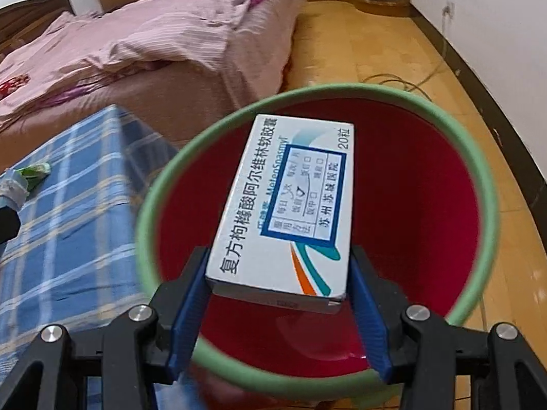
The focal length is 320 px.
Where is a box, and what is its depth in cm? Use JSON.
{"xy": [288, 205], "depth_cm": 12.1}
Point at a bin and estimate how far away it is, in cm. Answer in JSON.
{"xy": [489, 197], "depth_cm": 16.5}
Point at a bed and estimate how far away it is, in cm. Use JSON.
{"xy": [152, 48], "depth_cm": 74.4}
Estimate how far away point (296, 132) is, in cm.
14.5
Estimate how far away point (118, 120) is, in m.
0.41
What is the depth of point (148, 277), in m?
0.17
